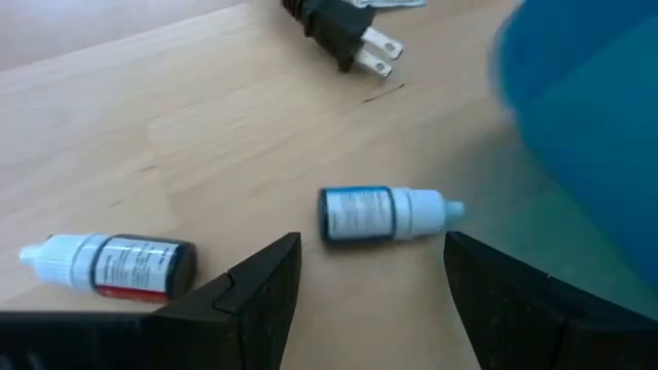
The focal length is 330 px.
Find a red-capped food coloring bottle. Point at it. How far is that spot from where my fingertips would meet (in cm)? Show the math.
Where the fingertips would meet: at (363, 246), depth ≈ 11.0 cm
Red-capped food coloring bottle: at (136, 267), depth ≈ 9.2 cm
Ahead = object depth - fingertip depth = 9.2 - 11.0 = -1.8 cm
Right of the fingertips ≈ -6.5 cm
Down from the fingertips ≈ 0.3 cm
Total distance = √(ahead² + right² + down²) = √((-1.8)² + (-6.5)² + 0.3²) = 6.8 cm
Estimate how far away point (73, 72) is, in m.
0.136
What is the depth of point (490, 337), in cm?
8.0
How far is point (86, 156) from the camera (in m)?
0.122
